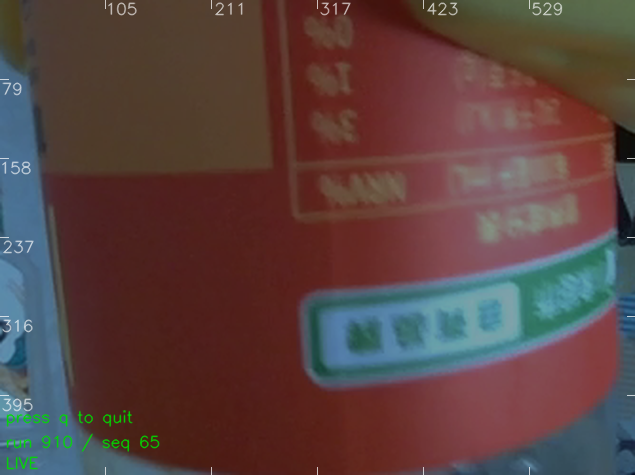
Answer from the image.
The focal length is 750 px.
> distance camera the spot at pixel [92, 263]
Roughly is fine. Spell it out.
Six centimetres
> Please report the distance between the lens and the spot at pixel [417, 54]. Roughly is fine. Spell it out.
Five centimetres
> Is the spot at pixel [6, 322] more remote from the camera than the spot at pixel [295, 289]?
Yes
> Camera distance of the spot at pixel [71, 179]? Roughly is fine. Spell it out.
Six centimetres
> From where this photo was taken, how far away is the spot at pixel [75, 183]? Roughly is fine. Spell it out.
Six centimetres
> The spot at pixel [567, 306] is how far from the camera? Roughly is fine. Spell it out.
Six centimetres
